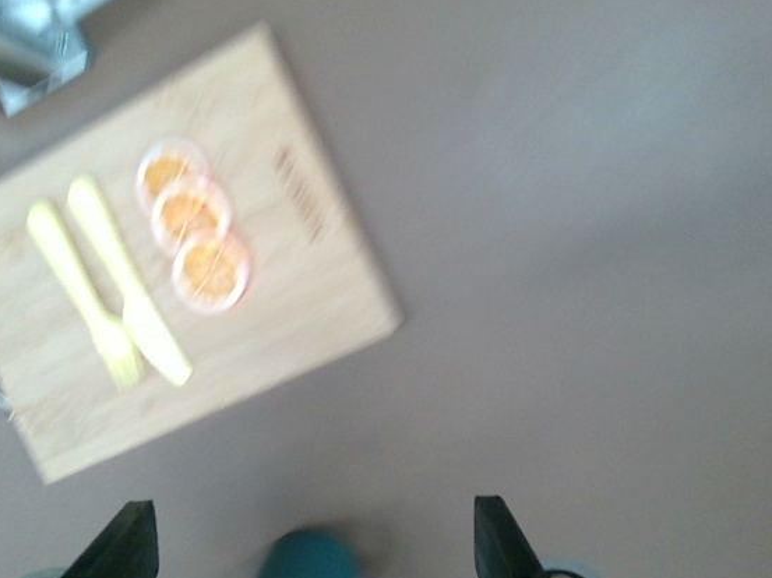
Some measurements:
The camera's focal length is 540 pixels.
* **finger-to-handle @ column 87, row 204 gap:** 333mm
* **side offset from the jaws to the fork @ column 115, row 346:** left: 172mm
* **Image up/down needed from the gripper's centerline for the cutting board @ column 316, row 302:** up
